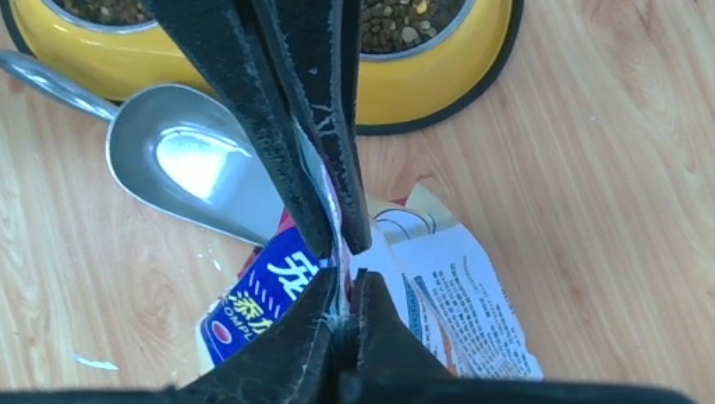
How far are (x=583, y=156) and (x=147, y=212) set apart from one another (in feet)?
1.030

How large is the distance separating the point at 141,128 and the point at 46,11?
9.7 centimetres

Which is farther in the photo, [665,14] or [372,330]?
[665,14]

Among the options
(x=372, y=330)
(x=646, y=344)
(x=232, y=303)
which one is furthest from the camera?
(x=646, y=344)

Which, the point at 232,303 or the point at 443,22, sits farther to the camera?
the point at 443,22

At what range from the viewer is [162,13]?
0.323ft

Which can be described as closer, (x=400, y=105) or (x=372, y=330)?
(x=372, y=330)

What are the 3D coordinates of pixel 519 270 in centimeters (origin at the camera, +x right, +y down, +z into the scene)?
(11.4, 4.9, 41.9)

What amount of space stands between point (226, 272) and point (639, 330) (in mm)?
292

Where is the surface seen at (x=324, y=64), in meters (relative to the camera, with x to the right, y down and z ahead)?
(-0.006, -0.025, 0.108)

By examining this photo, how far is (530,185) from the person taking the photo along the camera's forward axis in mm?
427

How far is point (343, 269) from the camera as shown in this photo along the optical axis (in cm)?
13.4

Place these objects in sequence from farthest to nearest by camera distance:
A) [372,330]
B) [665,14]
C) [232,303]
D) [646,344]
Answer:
1. [665,14]
2. [646,344]
3. [232,303]
4. [372,330]

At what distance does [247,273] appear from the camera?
22.7cm

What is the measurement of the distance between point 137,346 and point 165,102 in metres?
0.168

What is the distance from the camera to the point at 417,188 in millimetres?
421

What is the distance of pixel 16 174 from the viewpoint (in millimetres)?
427

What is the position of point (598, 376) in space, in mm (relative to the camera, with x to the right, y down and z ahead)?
(168, 122, 409)

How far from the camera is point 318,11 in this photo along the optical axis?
0.102m

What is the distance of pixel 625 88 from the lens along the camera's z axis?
0.436 metres

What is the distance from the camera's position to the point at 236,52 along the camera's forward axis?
10.5 cm

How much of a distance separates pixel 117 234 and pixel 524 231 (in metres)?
0.287

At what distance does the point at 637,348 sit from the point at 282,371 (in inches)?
15.55
